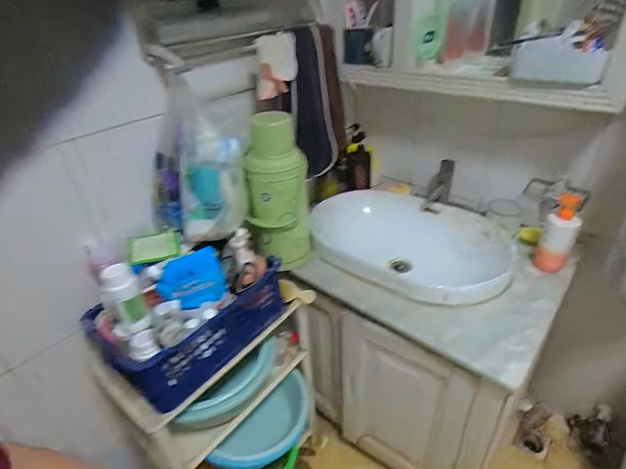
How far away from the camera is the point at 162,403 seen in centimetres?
73.5

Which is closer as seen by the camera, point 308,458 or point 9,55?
point 9,55

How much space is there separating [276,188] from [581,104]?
0.724 meters

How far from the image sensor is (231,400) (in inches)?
32.73

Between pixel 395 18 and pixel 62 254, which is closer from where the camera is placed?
pixel 62 254

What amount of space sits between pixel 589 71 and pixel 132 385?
1.179m

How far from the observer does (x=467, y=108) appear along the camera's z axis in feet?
4.423

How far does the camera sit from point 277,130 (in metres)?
0.904

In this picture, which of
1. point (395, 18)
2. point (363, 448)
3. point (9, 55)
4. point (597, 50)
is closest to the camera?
point (9, 55)

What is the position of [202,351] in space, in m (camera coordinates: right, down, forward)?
(-0.226, 0.239, 0.767)

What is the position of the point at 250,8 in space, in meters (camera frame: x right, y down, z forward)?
(-0.149, -0.534, 0.885)

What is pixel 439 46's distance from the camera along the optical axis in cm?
105.1

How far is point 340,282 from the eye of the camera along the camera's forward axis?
989 millimetres

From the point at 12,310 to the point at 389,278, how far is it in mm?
819

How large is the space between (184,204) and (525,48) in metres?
0.874

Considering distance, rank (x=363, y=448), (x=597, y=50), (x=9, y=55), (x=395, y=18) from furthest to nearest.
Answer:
1. (x=363, y=448)
2. (x=395, y=18)
3. (x=597, y=50)
4. (x=9, y=55)

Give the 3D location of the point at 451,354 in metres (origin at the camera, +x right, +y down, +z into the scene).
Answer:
(0.295, 0.254, 0.795)

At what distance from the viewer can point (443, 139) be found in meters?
1.474

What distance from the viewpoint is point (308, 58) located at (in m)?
0.949

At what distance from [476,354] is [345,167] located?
0.829 m

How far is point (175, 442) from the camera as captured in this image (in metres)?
0.905

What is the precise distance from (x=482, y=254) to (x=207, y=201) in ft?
2.535
